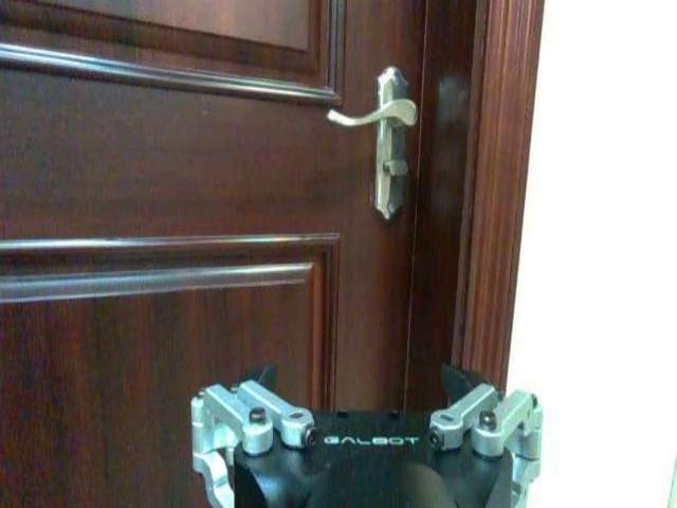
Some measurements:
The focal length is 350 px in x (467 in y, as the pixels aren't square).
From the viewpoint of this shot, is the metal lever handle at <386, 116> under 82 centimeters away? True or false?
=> True
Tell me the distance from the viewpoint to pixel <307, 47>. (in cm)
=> Roughly 43.3 centimeters
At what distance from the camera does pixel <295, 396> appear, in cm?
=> Roughly 49.8 centimeters
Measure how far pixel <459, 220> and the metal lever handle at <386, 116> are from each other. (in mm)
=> Roughly 135 millimeters
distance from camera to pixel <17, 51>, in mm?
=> Roughly 332 millimeters
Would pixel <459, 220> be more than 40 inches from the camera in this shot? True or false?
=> False
